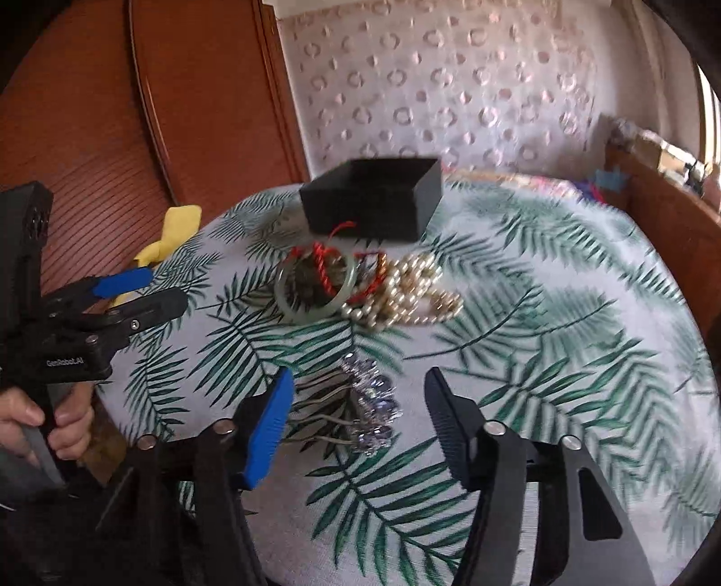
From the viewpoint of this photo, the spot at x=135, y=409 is sixteen centimetres away.
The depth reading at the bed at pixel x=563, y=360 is fourteen centimetres.
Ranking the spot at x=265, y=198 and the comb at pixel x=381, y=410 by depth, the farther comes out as the spot at x=265, y=198.
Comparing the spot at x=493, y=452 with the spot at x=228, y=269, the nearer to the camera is the spot at x=493, y=452.
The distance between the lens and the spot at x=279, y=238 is thirty-two centimetres.
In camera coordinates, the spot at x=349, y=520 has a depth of ten centimetres.
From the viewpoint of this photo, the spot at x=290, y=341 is nineteen centimetres away.
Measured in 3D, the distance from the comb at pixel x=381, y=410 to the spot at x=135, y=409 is twenty centimetres.
